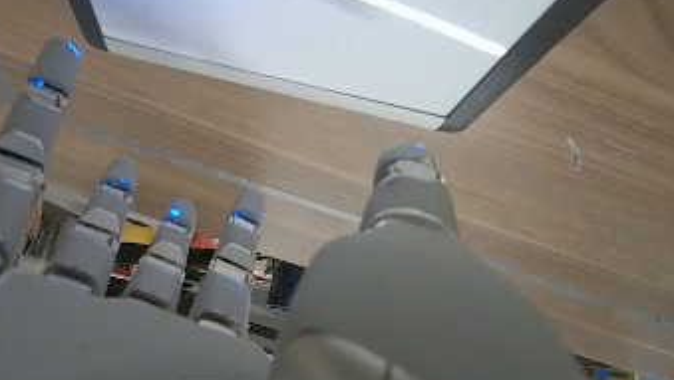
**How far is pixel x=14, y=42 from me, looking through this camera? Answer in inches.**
10.0 in.

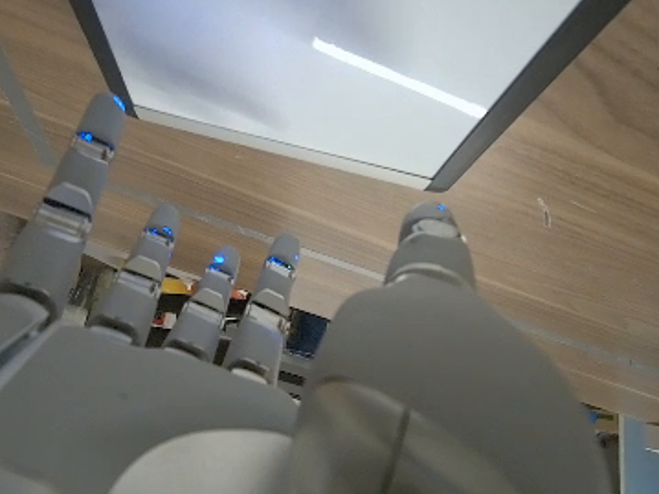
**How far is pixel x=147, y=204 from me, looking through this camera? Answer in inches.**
16.0 in.

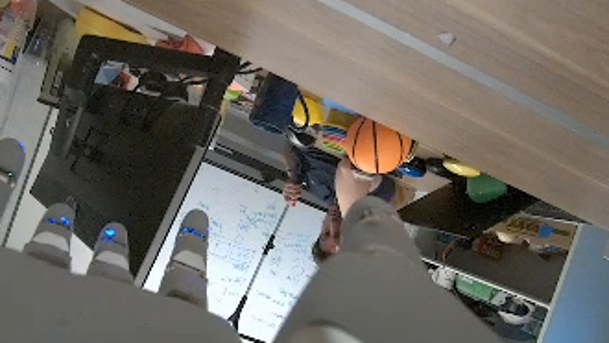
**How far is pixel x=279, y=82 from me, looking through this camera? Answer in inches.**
32.2 in.

